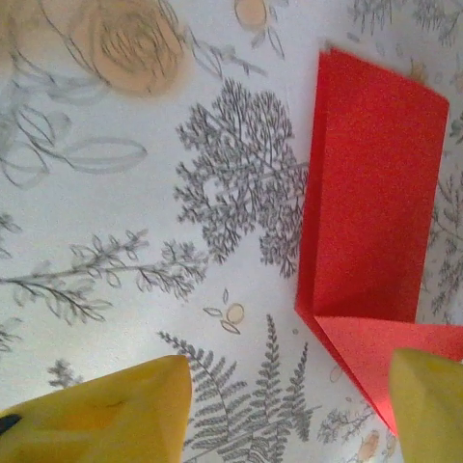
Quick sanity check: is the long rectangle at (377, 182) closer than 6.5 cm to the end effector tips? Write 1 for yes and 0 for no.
0
